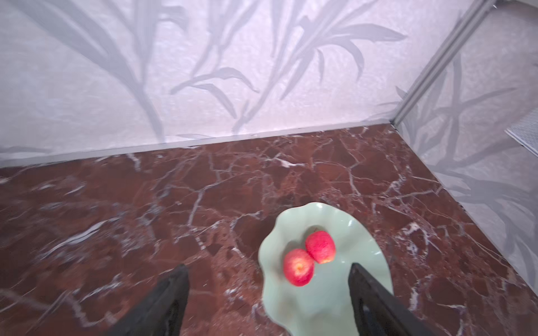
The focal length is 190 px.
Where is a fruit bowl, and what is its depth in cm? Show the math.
Pixel: (312, 309)
Edge pixels: (263, 275), (387, 264)
Size in pixels = sqrt((387 - 263)**2 + (275 - 264)**2) = 124 px
Actual size ~ 22.4 cm
Depth = focal length * actual size / size in pixels = 190 * 22.4 / 124 = 34.3 cm
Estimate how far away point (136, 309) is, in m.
0.066
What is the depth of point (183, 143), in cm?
52.8
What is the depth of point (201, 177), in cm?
46.4
